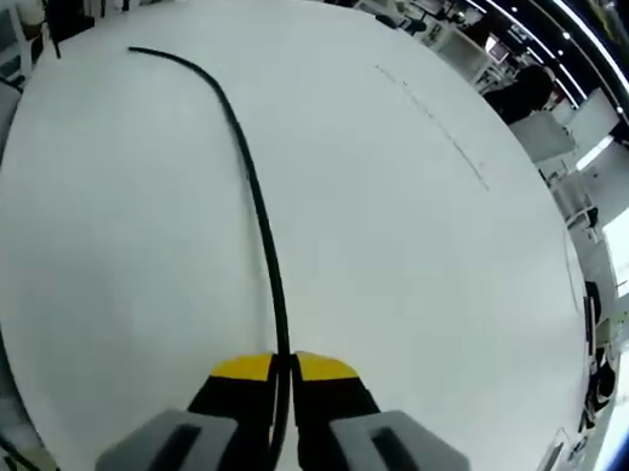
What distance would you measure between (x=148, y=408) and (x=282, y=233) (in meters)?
0.146

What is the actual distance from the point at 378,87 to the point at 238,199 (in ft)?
0.980

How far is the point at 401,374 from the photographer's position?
0.529ft

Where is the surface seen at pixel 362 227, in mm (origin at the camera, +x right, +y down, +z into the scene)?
(39, -7, 203)

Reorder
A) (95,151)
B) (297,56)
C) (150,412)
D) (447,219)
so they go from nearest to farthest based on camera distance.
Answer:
(150,412) < (95,151) < (447,219) < (297,56)

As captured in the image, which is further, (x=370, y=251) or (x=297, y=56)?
(x=297, y=56)

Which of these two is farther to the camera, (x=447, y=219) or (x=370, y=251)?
(x=447, y=219)

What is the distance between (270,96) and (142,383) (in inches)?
10.85

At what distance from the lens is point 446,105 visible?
1.390 ft

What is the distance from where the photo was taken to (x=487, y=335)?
0.209 m

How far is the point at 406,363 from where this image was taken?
16.6 cm

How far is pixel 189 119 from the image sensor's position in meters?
0.192

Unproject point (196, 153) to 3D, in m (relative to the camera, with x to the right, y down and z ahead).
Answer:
(-0.092, -0.066, 0.180)

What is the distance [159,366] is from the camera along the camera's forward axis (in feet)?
0.366

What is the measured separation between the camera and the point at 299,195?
0.638 ft

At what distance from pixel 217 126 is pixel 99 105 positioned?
0.459ft

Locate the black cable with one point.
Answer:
(255, 189)

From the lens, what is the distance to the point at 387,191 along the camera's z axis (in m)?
0.232
